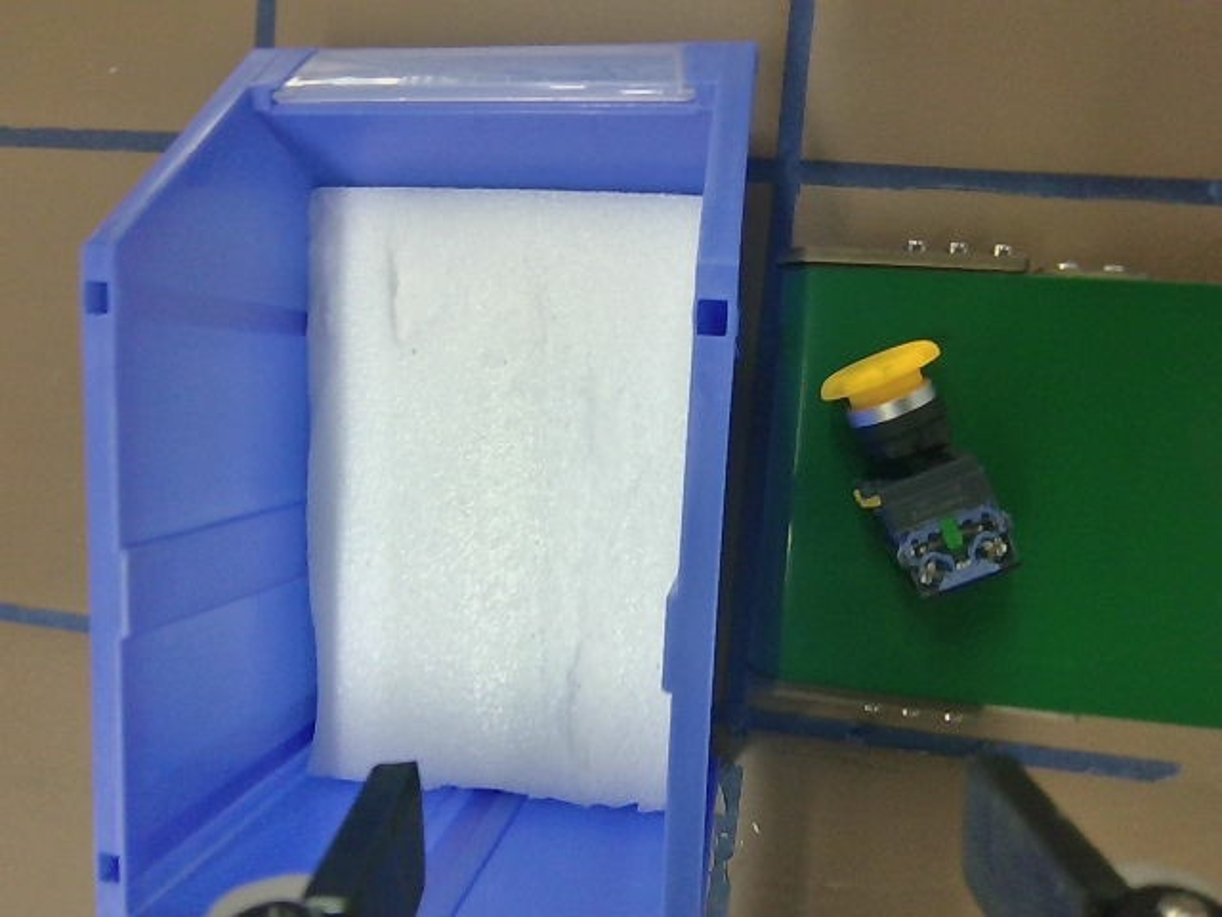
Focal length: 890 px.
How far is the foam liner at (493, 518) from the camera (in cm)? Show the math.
Physical span ≈ 25.0 cm
Edge pixels: (483, 785), (506, 192)
Span in the image = √((506 - 483)² + (785 - 192)²) = 593 px
Distance = focal length · physical span / span in the image = 890 · 25.0 / 593 = 37.5 cm
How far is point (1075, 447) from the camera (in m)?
0.297
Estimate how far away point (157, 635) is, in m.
0.303
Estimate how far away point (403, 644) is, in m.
0.381
